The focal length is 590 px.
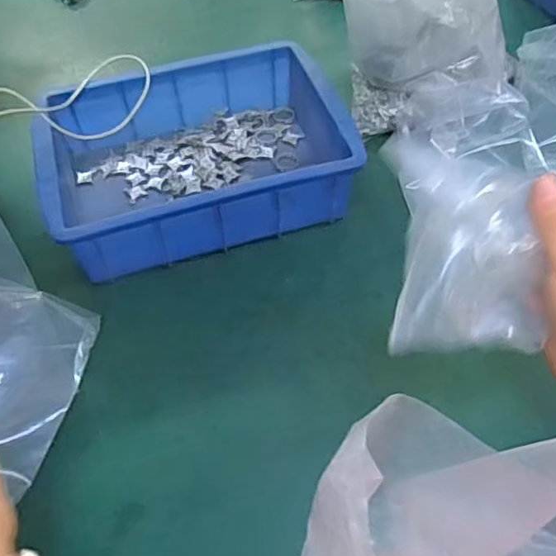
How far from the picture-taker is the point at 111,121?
534 mm

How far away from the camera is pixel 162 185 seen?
0.528 metres

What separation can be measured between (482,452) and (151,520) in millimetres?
252

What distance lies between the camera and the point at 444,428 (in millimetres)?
192

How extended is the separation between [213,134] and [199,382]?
25.1cm

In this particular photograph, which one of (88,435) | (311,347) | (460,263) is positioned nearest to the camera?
(460,263)

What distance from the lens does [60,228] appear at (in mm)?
421

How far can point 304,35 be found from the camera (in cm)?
68.1

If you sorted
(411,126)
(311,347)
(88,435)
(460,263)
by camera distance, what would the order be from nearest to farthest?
1. (460,263)
2. (88,435)
3. (311,347)
4. (411,126)

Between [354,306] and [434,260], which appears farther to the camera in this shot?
[354,306]

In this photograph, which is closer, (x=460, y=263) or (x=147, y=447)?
(x=460, y=263)

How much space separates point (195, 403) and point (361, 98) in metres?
0.331

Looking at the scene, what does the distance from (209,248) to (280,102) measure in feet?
0.646

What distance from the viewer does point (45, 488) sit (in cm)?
37.3

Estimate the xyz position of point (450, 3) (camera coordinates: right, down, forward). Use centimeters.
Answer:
(14.8, -23.5, 49.6)

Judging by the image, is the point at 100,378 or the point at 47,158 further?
the point at 47,158

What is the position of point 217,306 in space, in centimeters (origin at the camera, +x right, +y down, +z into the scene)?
(-4.7, 2.3, 46.2)

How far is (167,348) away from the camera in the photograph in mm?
436

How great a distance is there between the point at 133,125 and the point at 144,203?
88mm

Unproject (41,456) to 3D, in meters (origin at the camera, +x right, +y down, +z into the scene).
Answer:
(-0.153, 0.115, 0.385)

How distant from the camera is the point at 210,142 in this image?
0.553 metres

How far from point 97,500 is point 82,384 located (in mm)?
79

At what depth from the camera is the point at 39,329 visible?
0.414 metres
